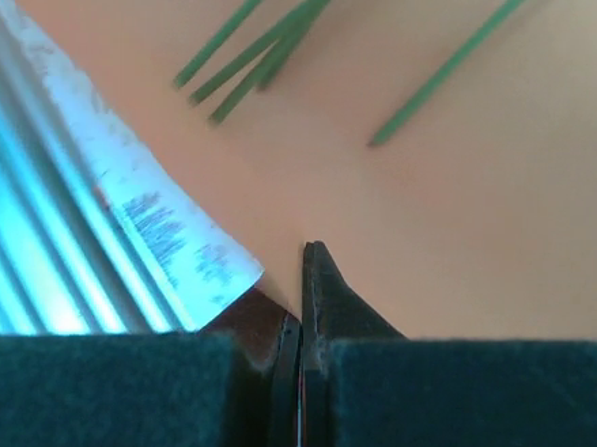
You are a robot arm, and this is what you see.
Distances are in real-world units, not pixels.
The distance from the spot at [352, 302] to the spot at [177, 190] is 7 inches.
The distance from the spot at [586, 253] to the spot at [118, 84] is 9 inches.
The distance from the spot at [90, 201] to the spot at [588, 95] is 10 inches.
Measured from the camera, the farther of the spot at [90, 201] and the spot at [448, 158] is the spot at [90, 201].
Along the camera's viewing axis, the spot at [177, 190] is 11 inches out.
